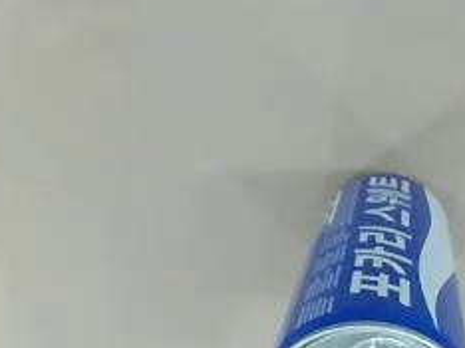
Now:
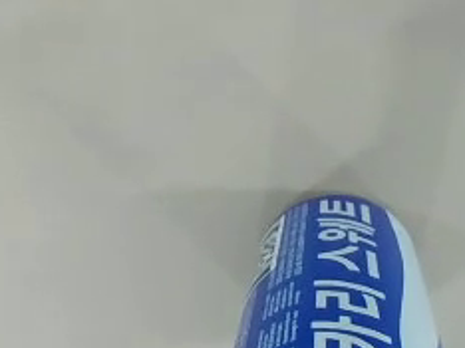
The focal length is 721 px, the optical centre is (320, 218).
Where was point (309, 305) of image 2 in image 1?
[354, 240]
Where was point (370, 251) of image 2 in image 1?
[405, 210]
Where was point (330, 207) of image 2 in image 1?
[378, 181]
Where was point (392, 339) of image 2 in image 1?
[412, 261]
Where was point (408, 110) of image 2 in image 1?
[442, 104]
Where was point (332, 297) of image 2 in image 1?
[372, 235]
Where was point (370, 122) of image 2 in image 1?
[412, 113]
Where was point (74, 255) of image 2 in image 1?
[167, 219]
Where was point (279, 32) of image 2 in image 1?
[339, 40]
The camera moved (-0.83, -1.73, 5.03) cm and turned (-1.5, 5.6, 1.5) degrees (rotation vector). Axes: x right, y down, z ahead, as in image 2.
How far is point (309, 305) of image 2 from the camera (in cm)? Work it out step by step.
Same point in image 1: (354, 240)
Lens distortion: small
Corrected for the turn = (354, 240) rotated by (1.5, -5.6, -1.5) degrees = (284, 221)
Disparity in y = 221 − 305 = -84 px
Pixels from centre = 221 − 218 = 3 px
Depth = (focal length × move down − pixels from centre × move ahead) / disparity = (721 × (-1.73) − 3 × 5.03) / (-84) = (-1247.33 − 15.09) / (-84) = -1262.42 / (-84) = 15.0 cm
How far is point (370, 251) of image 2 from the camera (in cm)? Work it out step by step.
Same point in image 1: (405, 210)
Lens distortion: small
Corrected for the turn = (405, 210) rotated by (1.5, -5.6, -1.5) degrees = (334, 190)
Disparity in y = 190 − 251 = -61 px
Pixels from centre = 190 − 218 = -28 px
Depth = (focal length × move down − pixels from centre × move ahead) / disparity = (721 × (-1.73) − (-28) × 5.03) / (-61) = (-1247.33 − (-140.84)) / (-61) = -1106.49 / (-61) = 18.1 cm
